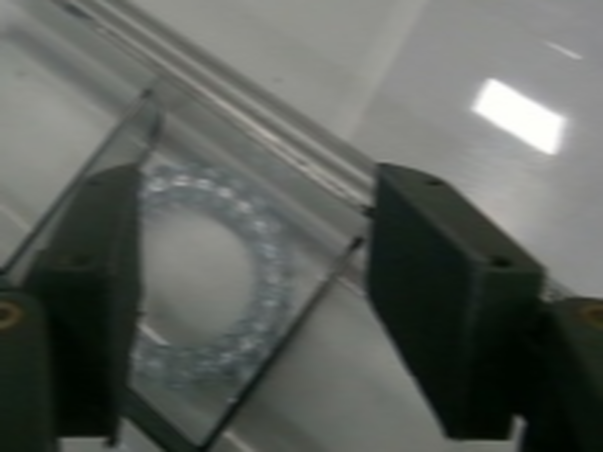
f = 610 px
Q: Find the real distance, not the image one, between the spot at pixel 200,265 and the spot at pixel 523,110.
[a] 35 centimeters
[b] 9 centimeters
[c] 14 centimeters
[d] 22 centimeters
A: b
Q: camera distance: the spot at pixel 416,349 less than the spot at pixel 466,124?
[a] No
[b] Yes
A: b
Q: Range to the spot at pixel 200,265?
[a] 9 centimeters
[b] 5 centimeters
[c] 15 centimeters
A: c
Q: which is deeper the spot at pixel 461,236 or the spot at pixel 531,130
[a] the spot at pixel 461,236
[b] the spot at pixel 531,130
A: b
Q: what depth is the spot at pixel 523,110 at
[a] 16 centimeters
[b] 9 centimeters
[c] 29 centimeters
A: a
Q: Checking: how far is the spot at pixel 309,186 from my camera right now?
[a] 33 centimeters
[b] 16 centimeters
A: b
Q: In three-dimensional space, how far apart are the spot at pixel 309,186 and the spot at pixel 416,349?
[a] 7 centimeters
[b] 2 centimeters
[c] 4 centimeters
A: a
